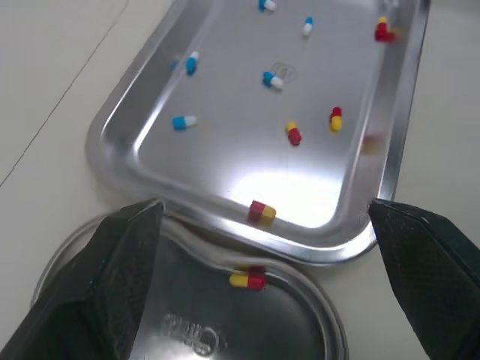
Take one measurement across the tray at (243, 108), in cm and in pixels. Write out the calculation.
Real size ~ 21.7 cm
Opposite edges: (117, 86), (404, 138)
Size in pixels = sqrt((404 - 117)**2 + (138 - 86)**2) = 292 px
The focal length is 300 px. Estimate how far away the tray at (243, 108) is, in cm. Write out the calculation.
Depth = focal length * real size / size in pixels = 300 * 21.7 / 292 = 22.3 cm
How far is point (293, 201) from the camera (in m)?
0.212
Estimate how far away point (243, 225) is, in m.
0.176
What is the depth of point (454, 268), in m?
0.063
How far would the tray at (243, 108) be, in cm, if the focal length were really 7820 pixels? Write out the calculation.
Depth = focal length * real size / size in pixels = 7820 * 21.7 / 292 = 581.1 cm
